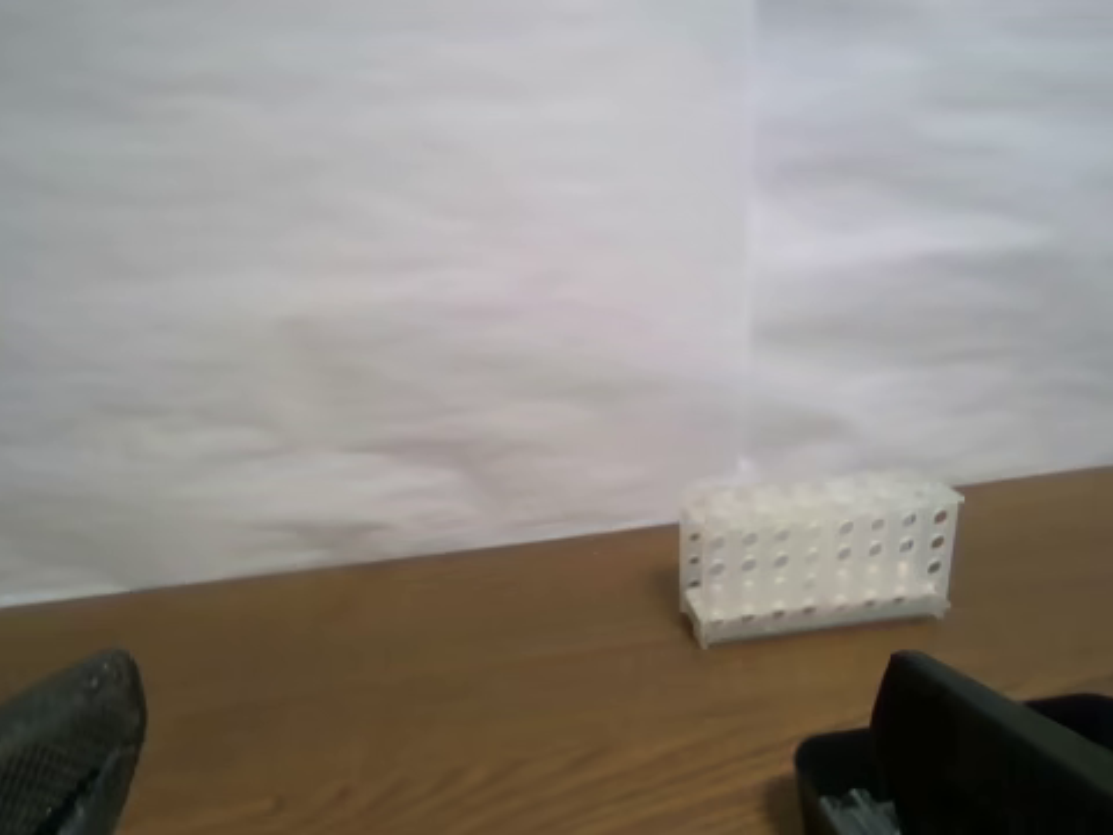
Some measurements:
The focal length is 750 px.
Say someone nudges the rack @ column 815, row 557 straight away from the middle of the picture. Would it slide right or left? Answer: right
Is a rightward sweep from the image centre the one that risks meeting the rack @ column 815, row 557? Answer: yes
